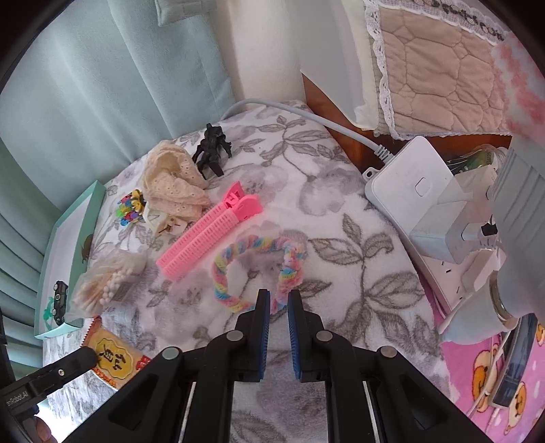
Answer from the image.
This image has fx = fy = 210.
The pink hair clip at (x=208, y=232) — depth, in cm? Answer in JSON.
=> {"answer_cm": 17.2}
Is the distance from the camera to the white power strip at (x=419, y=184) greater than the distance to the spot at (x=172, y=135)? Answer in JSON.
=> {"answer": false}
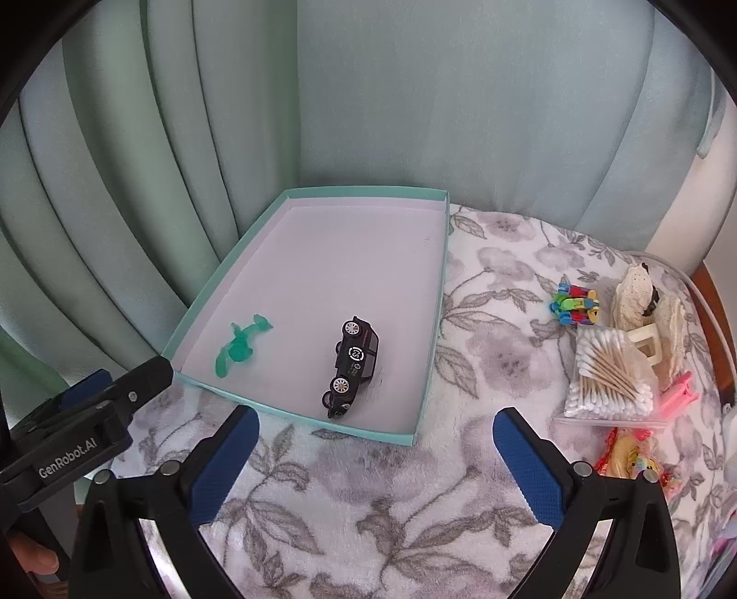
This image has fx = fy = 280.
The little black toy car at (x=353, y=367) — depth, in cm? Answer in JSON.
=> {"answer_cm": 18.7}
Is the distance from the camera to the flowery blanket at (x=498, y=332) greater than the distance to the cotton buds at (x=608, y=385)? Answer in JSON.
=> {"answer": true}
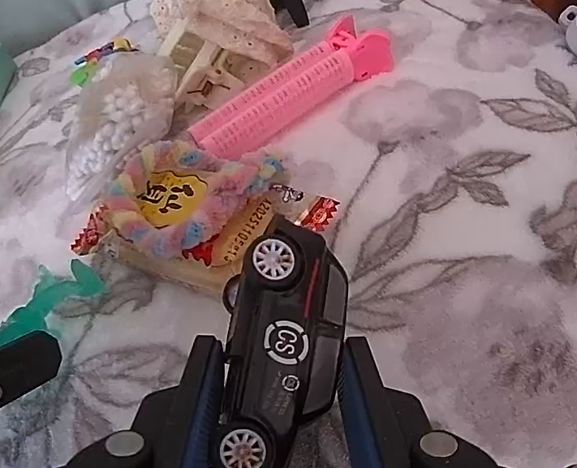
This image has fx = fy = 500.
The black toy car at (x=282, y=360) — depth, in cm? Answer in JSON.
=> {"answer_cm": 10.9}
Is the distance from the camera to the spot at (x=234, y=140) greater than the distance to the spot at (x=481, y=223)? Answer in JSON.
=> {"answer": true}
